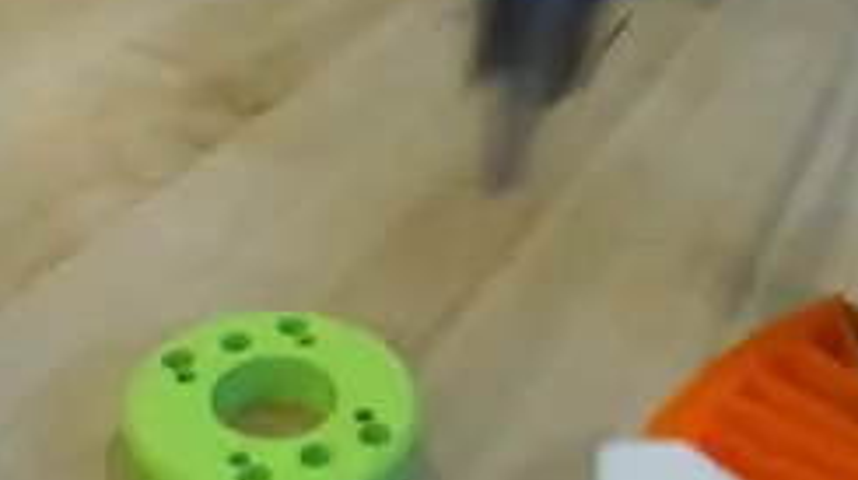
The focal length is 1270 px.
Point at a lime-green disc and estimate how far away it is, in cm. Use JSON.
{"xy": [267, 397], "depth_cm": 40.8}
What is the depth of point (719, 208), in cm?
54.5
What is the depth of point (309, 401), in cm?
40.5
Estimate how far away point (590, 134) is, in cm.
58.3
